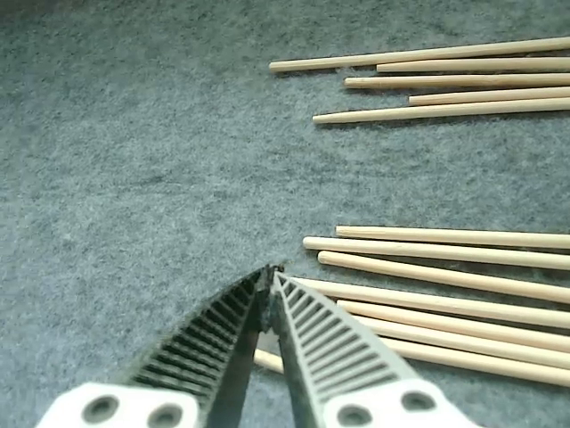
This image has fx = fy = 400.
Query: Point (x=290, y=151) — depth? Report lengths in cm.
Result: 21.5 cm
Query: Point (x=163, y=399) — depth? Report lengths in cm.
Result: 7.3 cm
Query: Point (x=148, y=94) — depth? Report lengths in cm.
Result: 26.6 cm
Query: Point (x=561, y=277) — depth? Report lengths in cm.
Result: 15.5 cm
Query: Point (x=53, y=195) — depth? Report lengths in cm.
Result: 24.4 cm
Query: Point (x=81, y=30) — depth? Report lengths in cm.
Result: 32.2 cm
